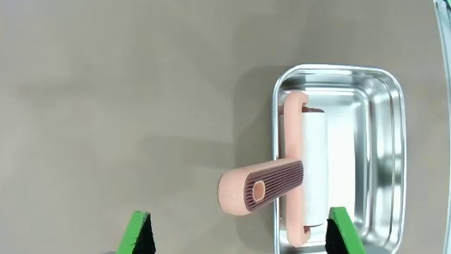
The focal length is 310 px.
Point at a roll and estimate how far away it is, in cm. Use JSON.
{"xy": [315, 121], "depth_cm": 26.2}
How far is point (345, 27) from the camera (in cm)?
31.7
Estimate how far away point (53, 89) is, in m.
0.286
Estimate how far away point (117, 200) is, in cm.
28.9
